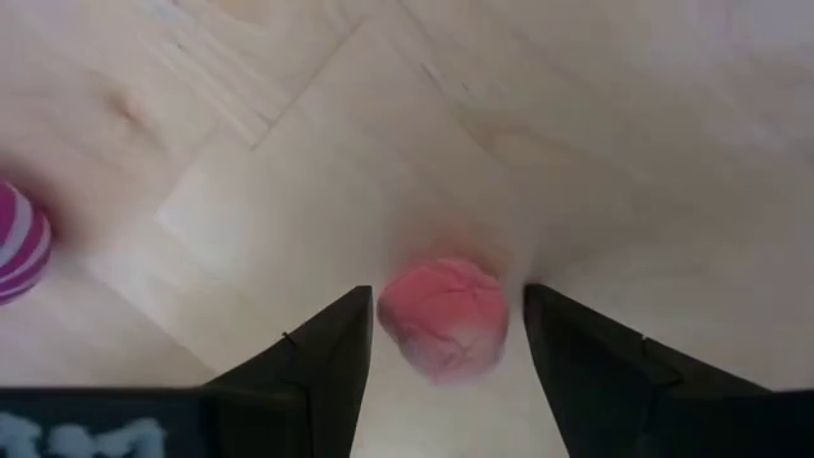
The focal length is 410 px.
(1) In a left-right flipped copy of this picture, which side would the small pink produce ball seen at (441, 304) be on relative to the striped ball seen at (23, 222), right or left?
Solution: Left.
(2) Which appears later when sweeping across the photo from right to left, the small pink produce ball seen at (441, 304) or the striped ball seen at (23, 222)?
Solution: The striped ball.
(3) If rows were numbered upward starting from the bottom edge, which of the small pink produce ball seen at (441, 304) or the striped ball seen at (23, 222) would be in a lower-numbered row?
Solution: The small pink produce ball.
